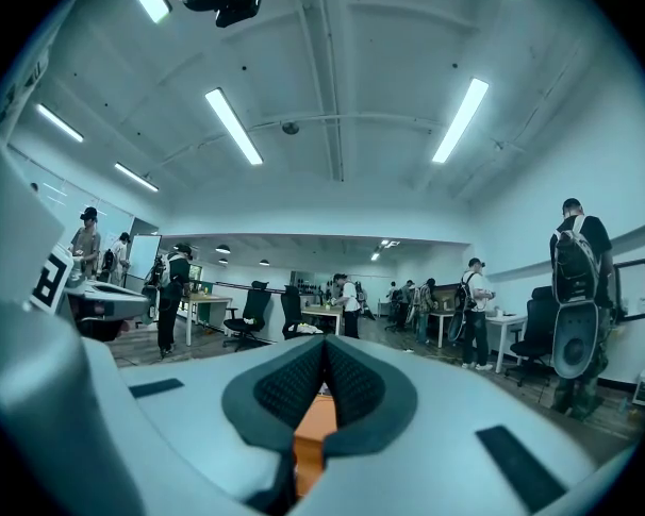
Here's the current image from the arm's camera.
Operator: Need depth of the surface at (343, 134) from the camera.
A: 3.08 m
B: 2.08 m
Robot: B
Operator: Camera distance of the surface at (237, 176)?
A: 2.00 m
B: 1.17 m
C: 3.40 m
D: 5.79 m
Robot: C
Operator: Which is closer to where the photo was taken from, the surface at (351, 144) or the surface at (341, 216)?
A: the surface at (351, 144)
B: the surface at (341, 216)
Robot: A
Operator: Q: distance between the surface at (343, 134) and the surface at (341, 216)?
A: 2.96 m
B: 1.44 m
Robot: B
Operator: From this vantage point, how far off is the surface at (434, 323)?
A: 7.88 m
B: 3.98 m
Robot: B
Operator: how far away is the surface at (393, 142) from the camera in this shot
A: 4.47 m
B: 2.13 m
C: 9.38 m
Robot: B
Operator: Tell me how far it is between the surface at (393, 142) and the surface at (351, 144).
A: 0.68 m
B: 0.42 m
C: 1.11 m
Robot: A
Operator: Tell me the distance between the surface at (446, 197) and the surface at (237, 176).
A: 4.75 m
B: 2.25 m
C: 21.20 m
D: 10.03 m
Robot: A
